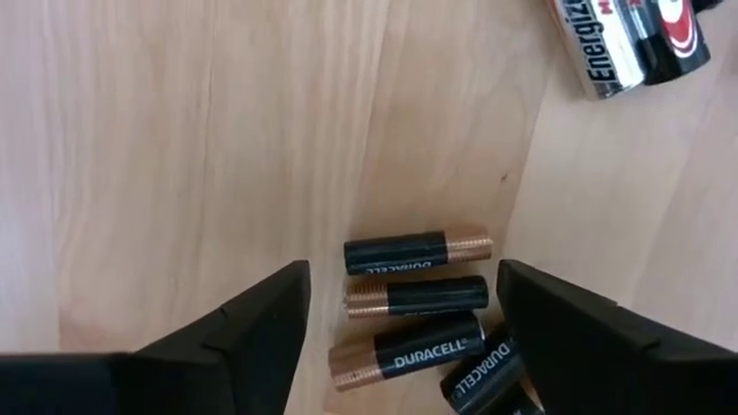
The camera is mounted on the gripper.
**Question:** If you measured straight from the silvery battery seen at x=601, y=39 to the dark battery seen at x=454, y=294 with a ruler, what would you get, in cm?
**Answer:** Just about 7.5 centimetres.

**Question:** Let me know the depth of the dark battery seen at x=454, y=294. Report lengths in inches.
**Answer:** Roughly 4.3 inches from the viewpoint.

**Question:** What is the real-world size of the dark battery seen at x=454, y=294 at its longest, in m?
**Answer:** It's 0.042 metres long.

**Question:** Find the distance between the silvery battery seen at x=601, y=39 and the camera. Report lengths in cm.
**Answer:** The camera is 8.9 centimetres from the silvery battery seen at x=601, y=39.

